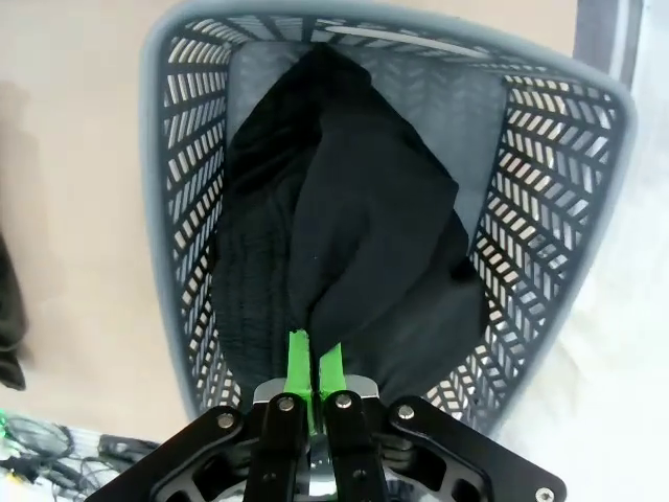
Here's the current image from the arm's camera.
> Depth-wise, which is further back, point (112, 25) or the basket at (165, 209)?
point (112, 25)
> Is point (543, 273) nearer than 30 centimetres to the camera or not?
Yes.
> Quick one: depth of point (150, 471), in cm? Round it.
8
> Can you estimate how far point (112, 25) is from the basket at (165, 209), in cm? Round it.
17
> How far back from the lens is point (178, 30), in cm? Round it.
11
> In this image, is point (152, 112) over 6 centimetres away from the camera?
Yes.
